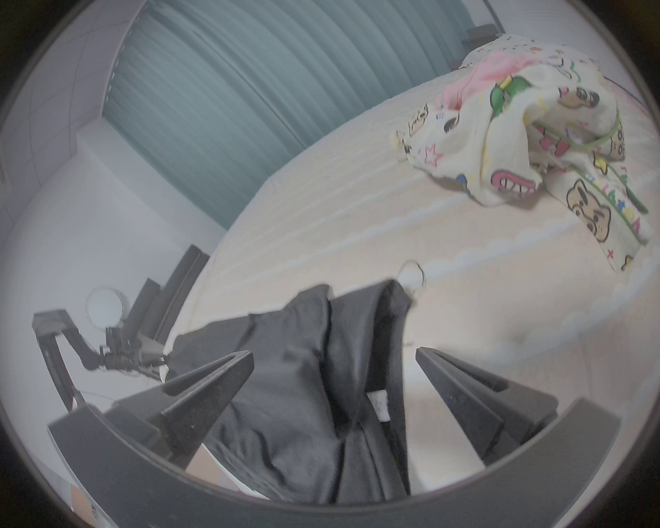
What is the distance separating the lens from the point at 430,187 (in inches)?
7.54

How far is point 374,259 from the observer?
185mm

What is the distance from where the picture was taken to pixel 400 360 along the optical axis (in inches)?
4.46

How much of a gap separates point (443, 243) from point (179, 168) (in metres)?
2.50

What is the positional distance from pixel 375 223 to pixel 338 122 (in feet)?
4.62

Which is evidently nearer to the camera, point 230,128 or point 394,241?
point 394,241

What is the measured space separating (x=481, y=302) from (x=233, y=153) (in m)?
2.06

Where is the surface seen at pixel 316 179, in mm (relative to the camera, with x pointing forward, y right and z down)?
(465, -38, -234)

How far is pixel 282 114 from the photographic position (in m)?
1.15

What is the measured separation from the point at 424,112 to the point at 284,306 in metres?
0.30

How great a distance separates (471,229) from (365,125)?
665mm

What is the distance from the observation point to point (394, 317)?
0.433 ft

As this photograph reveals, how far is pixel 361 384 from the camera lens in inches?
4.21

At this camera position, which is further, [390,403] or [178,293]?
[178,293]

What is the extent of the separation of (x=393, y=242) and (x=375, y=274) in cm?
4.1

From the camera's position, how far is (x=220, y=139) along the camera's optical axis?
1333 millimetres

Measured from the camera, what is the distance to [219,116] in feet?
3.77

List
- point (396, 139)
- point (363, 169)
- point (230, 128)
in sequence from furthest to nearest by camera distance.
point (230, 128)
point (363, 169)
point (396, 139)

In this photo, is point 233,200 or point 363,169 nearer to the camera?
point 363,169

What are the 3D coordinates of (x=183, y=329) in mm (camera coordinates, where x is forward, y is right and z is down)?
(506, -528, 235)

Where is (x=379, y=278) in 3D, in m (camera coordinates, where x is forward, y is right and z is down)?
(0.167, 0.048, 0.013)

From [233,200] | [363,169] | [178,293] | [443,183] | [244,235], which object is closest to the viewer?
[443,183]

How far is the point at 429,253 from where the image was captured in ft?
0.49
